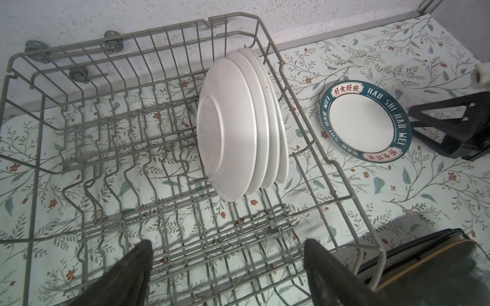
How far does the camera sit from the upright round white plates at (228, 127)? 7.6 in.
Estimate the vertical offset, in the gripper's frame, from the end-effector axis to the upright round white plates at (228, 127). Up by 1.0 in.
